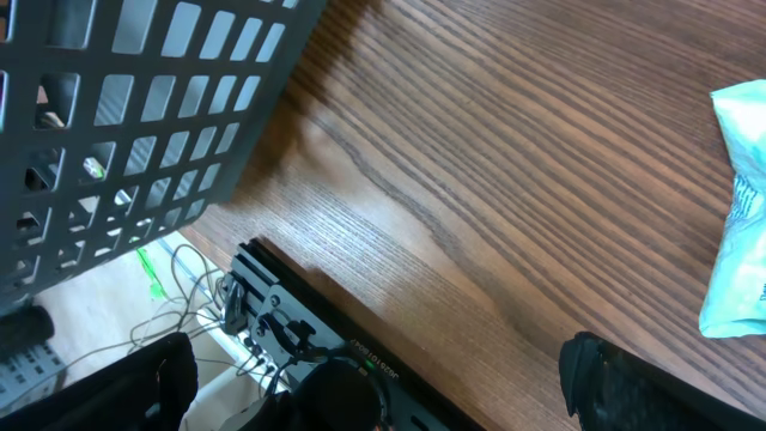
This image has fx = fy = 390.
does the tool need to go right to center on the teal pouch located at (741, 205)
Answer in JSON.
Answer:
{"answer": true}
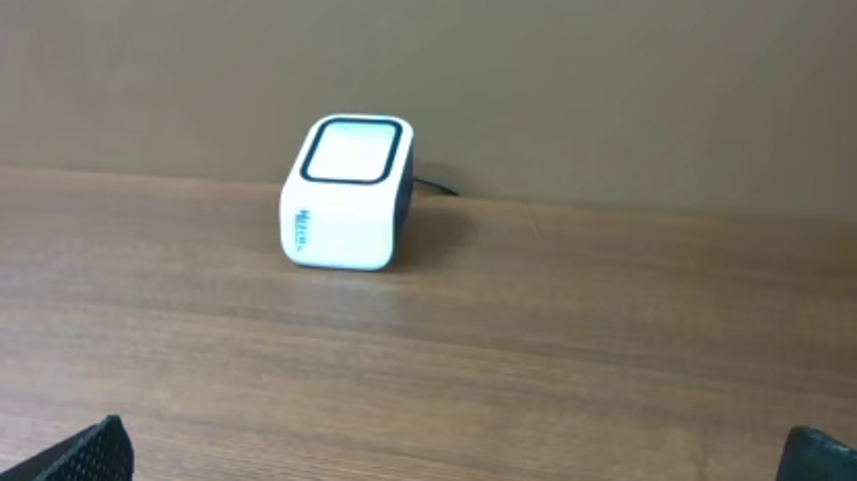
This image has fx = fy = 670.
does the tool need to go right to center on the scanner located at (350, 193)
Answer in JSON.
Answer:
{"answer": false}
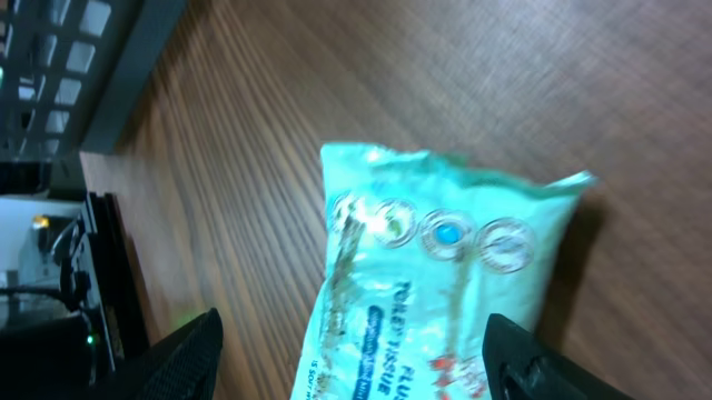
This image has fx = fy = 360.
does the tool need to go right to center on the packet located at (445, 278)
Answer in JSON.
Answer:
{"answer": true}
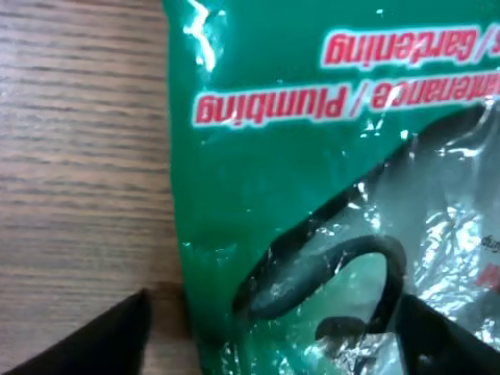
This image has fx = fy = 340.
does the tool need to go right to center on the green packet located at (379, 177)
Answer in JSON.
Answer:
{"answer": true}
